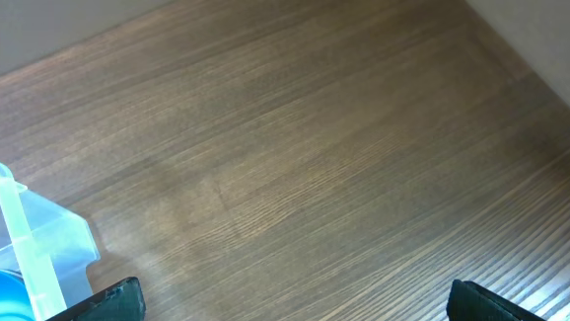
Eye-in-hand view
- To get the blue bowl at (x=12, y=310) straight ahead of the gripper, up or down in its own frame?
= down
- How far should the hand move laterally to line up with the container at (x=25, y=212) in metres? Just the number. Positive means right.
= -0.243
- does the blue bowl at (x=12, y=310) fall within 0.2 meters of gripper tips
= nope
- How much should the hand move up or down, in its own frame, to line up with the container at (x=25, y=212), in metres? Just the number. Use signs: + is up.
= -0.072
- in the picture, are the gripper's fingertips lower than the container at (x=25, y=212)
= yep
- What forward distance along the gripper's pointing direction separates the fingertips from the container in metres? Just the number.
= 0.164
